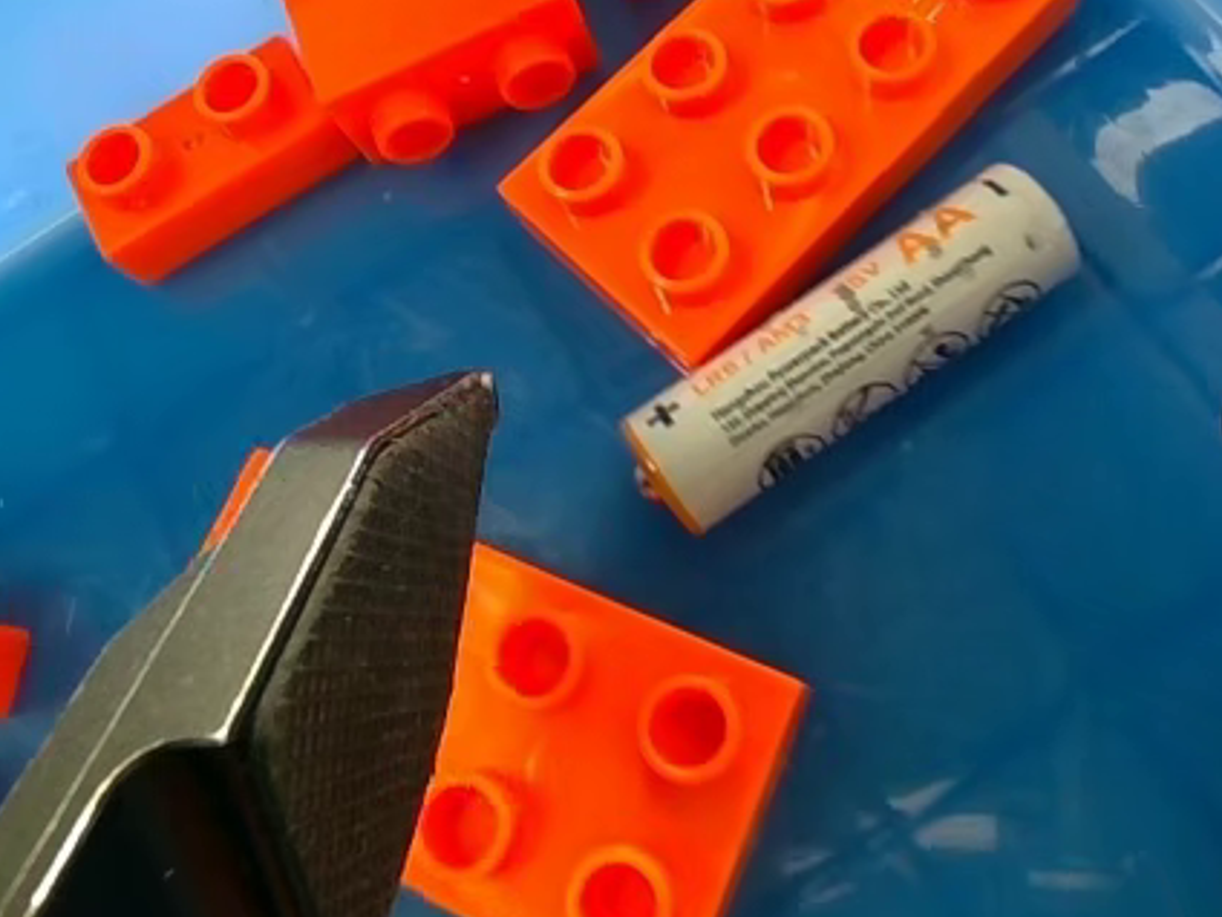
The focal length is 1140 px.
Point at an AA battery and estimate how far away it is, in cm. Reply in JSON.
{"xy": [851, 347], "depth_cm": 11.3}
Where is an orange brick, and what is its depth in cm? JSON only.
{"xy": [788, 85], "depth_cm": 12.6}
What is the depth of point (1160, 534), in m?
0.111
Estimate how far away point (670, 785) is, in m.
0.099
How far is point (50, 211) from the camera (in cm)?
15.0
